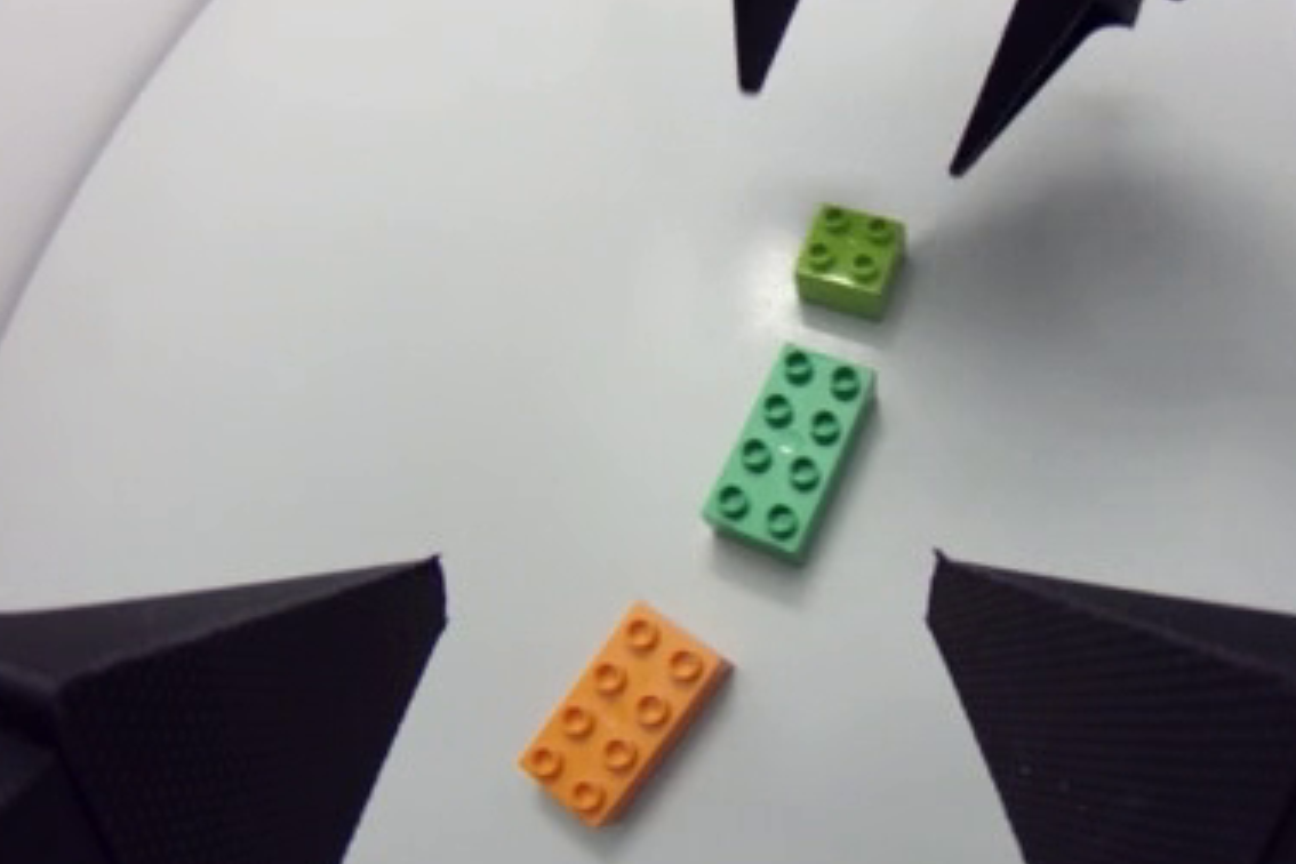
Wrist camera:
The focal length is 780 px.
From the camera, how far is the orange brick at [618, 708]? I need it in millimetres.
208 millimetres
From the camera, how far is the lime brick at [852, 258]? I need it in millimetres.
257 millimetres
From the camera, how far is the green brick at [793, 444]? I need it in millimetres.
234 millimetres
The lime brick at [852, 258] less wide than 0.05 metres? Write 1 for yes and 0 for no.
1
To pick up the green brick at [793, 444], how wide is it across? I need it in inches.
1.3 inches
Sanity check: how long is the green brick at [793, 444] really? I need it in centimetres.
6.3 centimetres
